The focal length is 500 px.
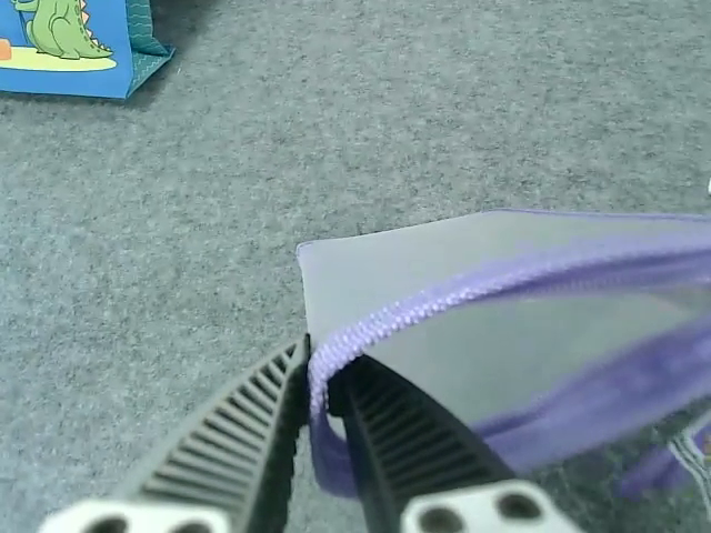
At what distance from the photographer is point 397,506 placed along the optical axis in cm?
7.9

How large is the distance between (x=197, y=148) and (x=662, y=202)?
0.319m

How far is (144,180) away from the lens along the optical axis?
0.372 m

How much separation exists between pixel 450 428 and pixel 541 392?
167mm

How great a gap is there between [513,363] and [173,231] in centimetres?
23.5

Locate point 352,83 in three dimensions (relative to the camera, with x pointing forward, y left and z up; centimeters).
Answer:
(39.5, 0.1, 14.3)

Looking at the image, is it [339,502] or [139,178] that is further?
[139,178]

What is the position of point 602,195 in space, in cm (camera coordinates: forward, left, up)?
(31.1, -15.4, 4.3)

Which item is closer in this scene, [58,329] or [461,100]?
[58,329]

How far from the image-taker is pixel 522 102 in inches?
14.15

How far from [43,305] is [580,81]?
1.309ft

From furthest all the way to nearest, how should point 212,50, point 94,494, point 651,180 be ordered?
point 212,50 > point 651,180 > point 94,494

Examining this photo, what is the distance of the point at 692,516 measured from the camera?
0.726 ft

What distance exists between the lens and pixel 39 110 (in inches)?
17.06

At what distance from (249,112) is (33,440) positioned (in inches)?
10.40

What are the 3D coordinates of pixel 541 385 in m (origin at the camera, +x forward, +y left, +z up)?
(0.244, -0.091, -0.058)

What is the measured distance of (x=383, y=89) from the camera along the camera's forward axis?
1.267 feet

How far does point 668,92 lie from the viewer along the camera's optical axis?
1.136 ft

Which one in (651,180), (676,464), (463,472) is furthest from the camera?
(651,180)

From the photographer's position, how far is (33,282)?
0.338 m

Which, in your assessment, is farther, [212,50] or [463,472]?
[212,50]

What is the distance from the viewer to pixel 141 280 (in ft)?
1.072

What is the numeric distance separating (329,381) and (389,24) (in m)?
0.387
